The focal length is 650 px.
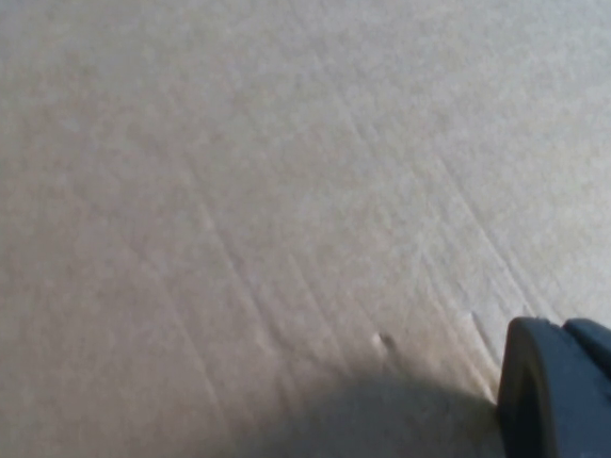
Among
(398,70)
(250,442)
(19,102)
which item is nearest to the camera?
(250,442)

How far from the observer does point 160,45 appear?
0.164 meters

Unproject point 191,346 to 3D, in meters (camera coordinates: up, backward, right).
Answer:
(-0.023, -0.129, -0.023)

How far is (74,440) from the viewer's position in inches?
4.54

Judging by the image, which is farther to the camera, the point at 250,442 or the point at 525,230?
the point at 525,230

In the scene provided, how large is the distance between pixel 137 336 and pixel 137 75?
0.066 m

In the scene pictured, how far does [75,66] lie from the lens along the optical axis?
154 mm

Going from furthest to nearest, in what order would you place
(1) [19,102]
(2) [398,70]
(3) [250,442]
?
(2) [398,70]
(1) [19,102]
(3) [250,442]

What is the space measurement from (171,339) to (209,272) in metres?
0.017

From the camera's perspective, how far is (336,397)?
0.131 meters

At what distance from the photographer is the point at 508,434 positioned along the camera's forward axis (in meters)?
0.113

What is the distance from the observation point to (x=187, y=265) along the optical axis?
0.137 meters

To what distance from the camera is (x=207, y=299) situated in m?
0.134

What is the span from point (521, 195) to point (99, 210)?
107 millimetres

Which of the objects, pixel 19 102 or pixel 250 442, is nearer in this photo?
pixel 250 442

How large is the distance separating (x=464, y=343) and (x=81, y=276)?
0.083 m

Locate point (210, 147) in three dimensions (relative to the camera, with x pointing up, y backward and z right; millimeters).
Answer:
(19, -153, -22)

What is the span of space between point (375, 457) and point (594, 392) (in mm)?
51

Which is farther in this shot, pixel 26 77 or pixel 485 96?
pixel 485 96

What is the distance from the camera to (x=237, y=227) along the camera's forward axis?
0.144 m

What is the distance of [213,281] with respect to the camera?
137mm

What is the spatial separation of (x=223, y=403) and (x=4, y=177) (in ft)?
0.213

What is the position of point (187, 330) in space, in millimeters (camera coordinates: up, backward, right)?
(-20, -130, -24)
